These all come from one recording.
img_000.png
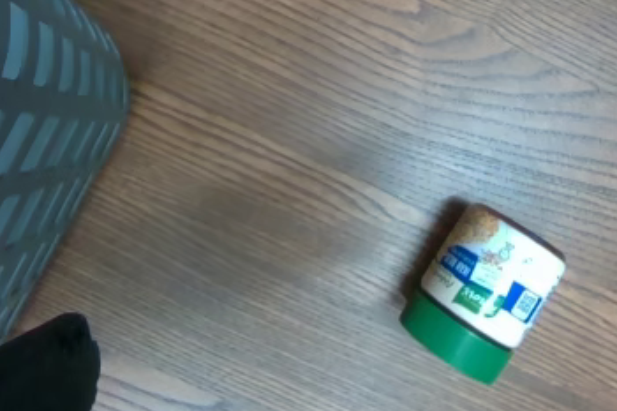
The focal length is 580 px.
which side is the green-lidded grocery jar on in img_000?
right
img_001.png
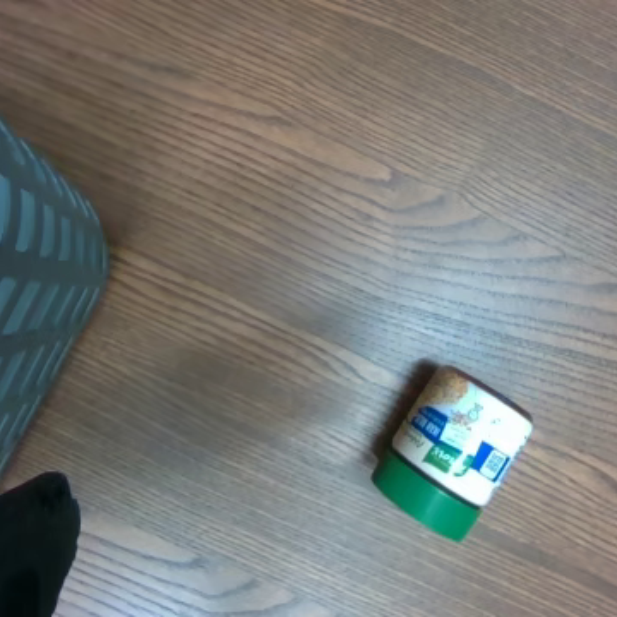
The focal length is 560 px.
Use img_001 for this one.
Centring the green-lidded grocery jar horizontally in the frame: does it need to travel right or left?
left
